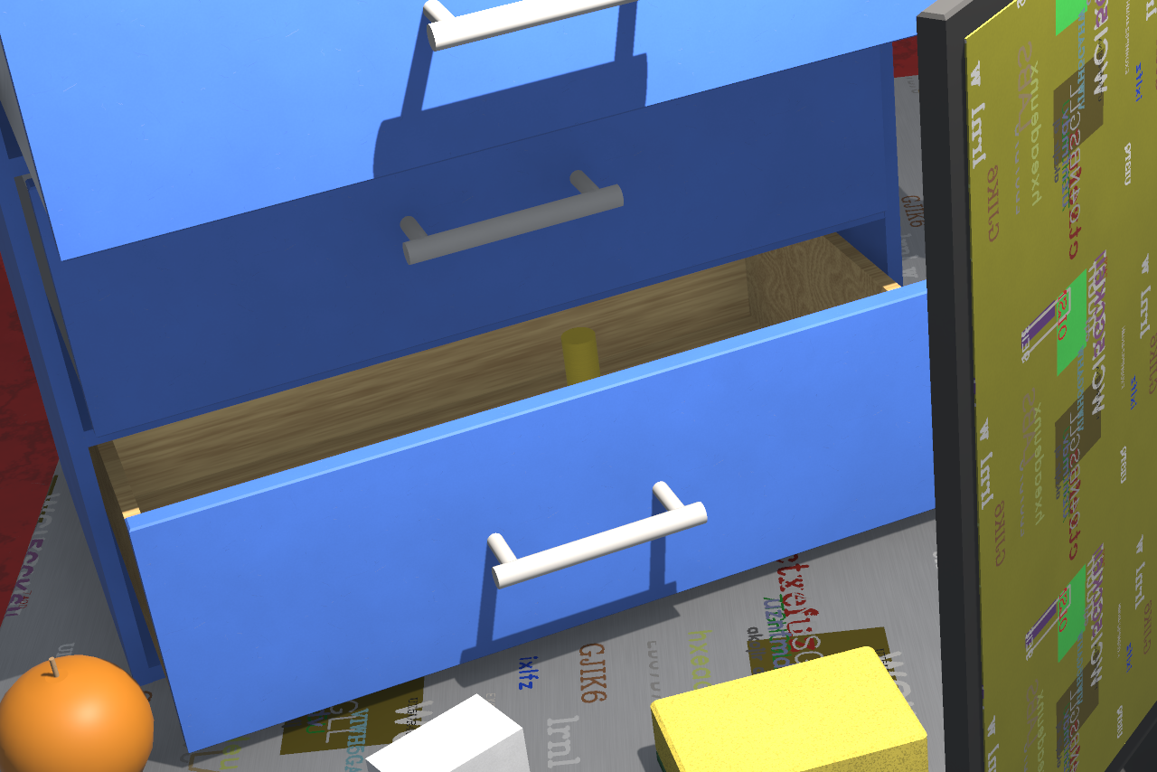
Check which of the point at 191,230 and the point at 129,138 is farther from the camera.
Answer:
The point at 191,230
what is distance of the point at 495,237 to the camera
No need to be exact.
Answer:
Approx. 100 cm
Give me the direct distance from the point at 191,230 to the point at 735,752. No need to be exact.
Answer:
Approx. 34 cm
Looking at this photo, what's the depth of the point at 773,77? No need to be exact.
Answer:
Approx. 106 cm
